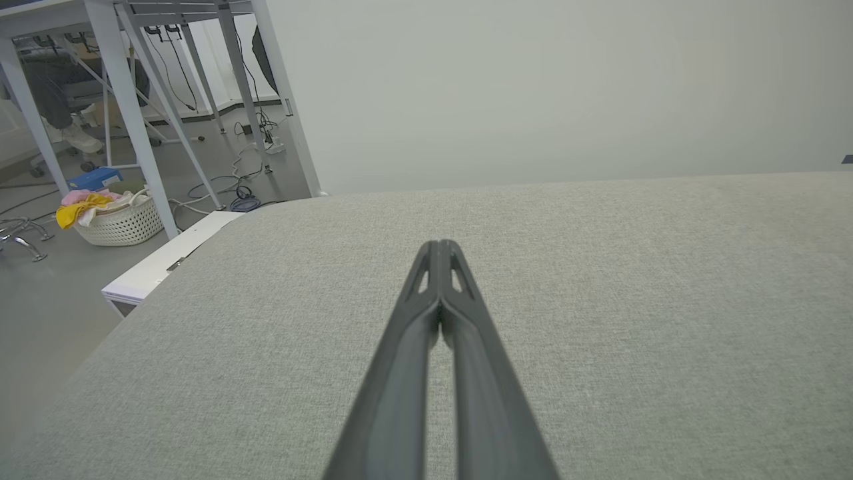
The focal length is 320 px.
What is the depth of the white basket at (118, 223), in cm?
111.1
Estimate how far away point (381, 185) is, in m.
0.76
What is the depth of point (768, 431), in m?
0.17
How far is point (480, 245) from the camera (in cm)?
33.6
